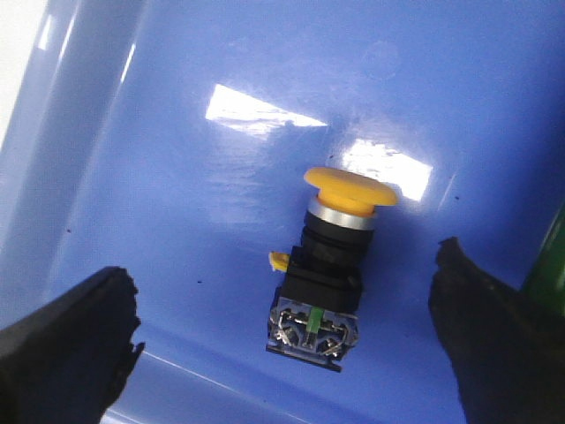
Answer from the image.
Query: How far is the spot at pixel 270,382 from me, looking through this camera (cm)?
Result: It's roughly 21.3 centimetres from the lens.
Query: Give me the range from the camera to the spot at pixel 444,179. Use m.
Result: Somewhere near 0.196 metres.
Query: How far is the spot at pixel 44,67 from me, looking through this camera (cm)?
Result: Its depth is about 18.1 centimetres.
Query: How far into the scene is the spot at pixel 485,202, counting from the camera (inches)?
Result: The depth is 7.7 inches.
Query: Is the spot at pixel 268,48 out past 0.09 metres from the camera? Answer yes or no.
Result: Yes.
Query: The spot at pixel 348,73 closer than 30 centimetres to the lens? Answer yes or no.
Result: Yes.
